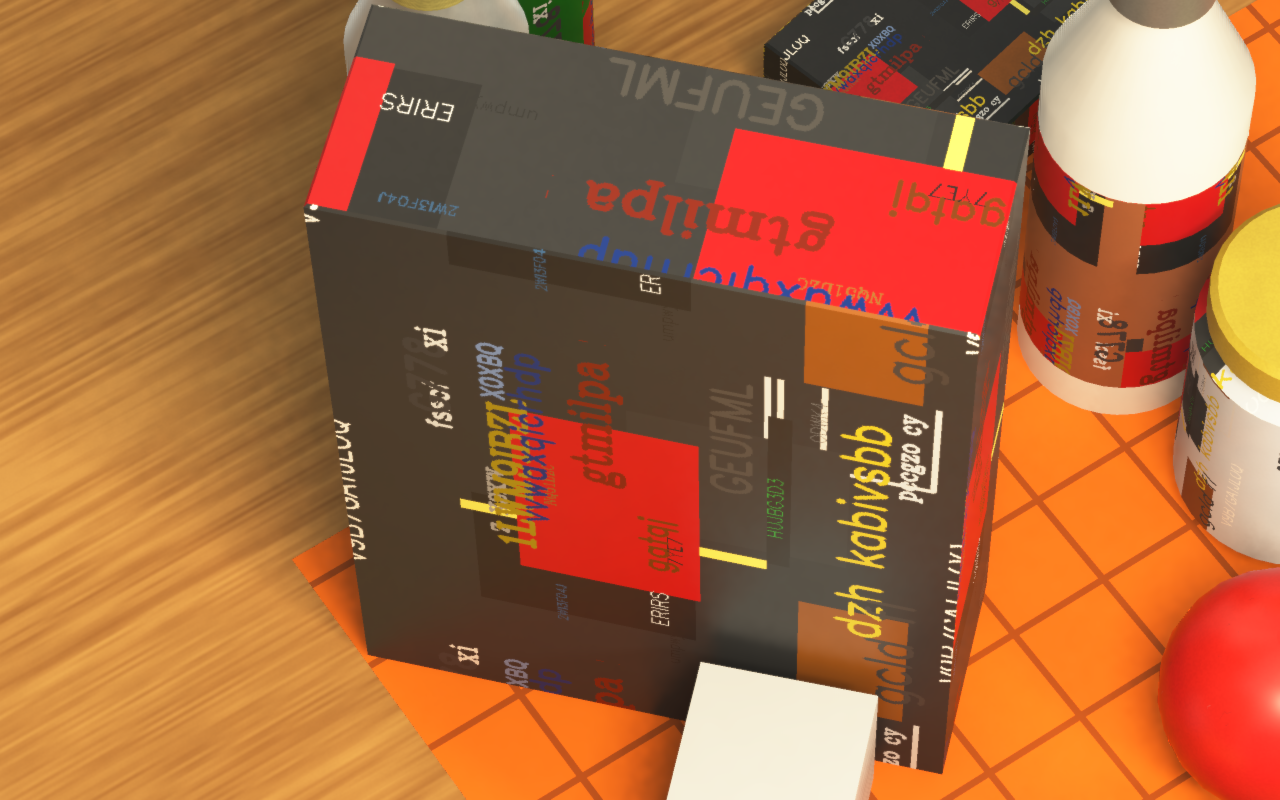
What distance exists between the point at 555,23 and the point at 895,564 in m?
0.24

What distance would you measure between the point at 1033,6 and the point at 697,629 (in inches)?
9.69

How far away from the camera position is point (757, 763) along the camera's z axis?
4.015 ft

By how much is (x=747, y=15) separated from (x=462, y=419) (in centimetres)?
27.9

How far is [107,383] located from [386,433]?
0.18 meters

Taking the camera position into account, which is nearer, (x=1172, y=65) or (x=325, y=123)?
(x=1172, y=65)

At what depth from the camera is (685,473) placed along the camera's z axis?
45.95 inches

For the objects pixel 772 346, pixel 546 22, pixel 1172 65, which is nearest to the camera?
pixel 772 346

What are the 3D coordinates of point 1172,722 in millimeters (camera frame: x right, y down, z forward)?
(143, 86, 1241)

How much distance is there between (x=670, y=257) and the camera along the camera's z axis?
1.09m

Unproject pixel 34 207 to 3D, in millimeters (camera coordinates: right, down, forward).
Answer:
(-180, -57, 1378)

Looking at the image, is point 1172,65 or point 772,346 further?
point 1172,65

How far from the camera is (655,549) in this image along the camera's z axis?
47.42 inches

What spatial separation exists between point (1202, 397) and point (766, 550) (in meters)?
0.15

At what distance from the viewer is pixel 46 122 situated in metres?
1.39

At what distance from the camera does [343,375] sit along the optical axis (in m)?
1.17

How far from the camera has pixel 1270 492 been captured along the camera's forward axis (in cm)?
126.9

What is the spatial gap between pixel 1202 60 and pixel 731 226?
17.5 centimetres

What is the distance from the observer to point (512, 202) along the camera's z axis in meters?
1.10

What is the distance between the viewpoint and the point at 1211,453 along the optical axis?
1275 mm

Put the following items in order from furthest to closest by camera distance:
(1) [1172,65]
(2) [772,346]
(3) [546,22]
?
(3) [546,22] → (1) [1172,65] → (2) [772,346]

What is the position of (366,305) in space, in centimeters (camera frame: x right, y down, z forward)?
(-6.7, -2.3, 113.5)
